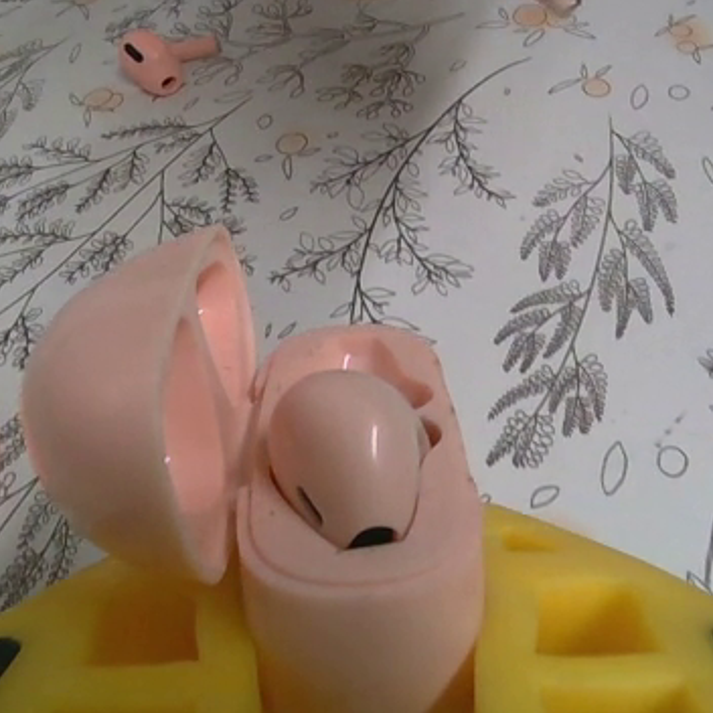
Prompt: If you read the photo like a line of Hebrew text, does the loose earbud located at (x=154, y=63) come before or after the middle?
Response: after

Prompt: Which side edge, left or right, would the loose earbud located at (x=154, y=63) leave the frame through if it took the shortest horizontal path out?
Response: left

